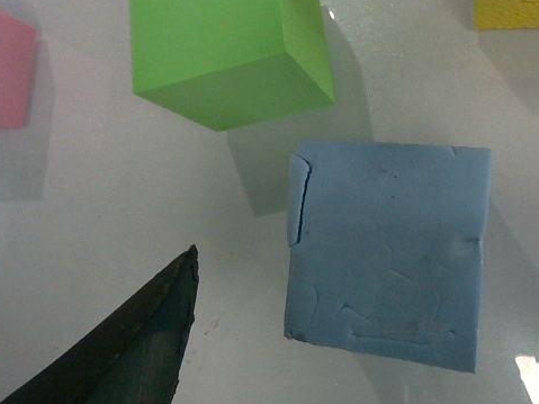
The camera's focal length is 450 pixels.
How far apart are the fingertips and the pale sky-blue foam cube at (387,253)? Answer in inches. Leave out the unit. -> 1.0
